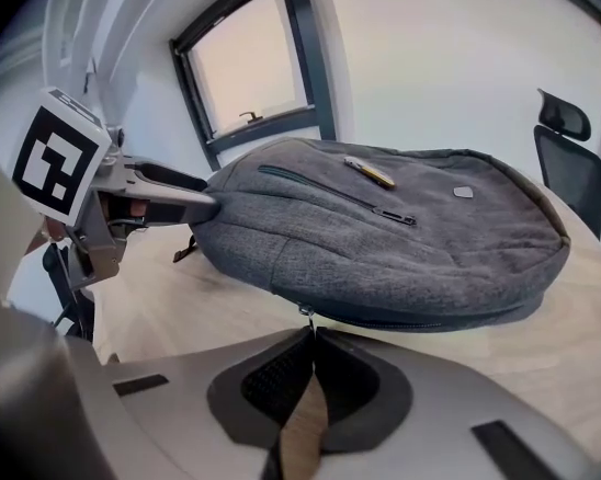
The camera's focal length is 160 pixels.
**Question:** Is it the surface at x=340, y=272 or the surface at x=225, y=206 that's closer to the camera?
**Answer:** The surface at x=340, y=272 is closer to the camera.

**Question:** I need to know if the surface at x=272, y=120 is closer than 50 cm to the camera.
**Answer:** no

**Question:** Checking: how far is the surface at x=212, y=250 from my camera right now? No need to be exact.
**Answer:** It's 15 cm away.

**Question:** Give me the direct distance from the surface at x=294, y=93 to the surface at x=443, y=351. No need to be exact.
**Answer:** approx 102 cm

**Question:** For the surface at x=449, y=182 and the surface at x=443, y=351, whose distance to the camera is larger?
**Answer:** The surface at x=449, y=182 is deeper.

**Question:** How far into the scene is the surface at x=294, y=93, counting from the camera? No need to be exact.
**Answer:** Somewhere near 68 cm.

